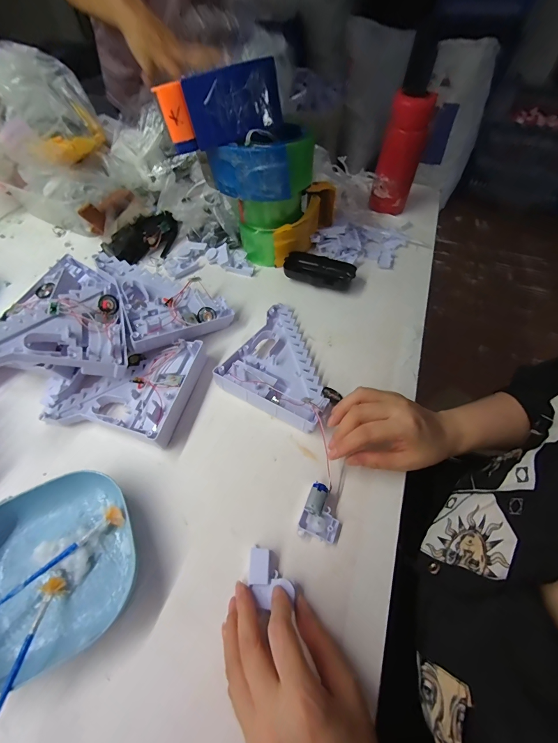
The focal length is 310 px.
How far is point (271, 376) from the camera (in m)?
0.38
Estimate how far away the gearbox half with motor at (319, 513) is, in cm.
29.9
